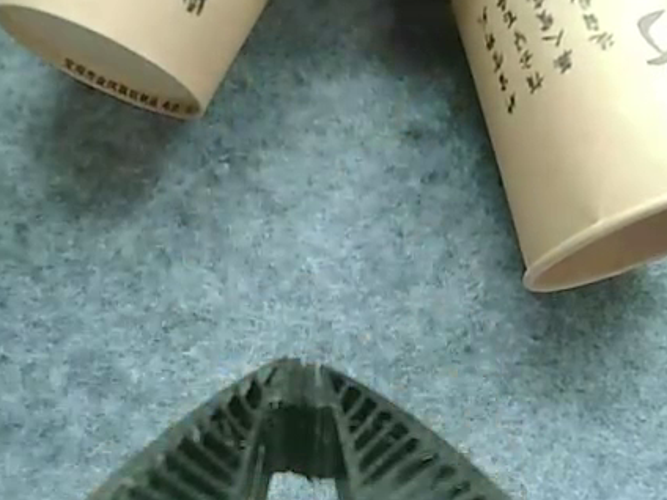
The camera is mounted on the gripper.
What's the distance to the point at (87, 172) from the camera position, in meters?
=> ~0.202 meters
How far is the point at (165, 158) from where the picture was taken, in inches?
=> ~8.1 inches
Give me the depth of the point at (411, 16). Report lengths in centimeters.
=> ~22.9 centimeters
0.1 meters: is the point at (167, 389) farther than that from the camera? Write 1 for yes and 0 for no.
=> 1
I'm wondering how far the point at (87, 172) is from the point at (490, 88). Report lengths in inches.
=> ~4.5 inches
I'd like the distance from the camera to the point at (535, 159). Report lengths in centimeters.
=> ~17.0 centimeters
